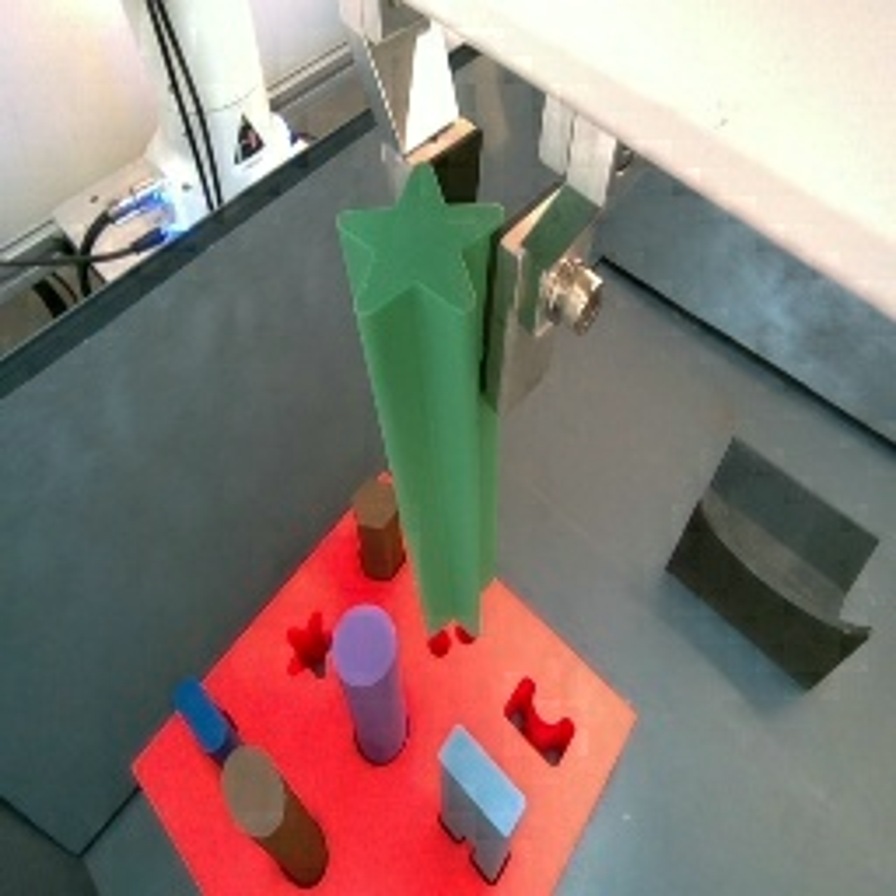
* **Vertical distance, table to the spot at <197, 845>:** 5.0 cm
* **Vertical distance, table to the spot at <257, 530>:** 4.9 cm
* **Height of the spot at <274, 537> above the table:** 4.0 cm
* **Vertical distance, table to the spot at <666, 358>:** 0.0 cm
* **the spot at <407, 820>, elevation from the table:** 4.9 cm
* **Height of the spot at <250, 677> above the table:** 5.0 cm
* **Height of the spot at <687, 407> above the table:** 0.0 cm
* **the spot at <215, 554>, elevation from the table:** 5.6 cm
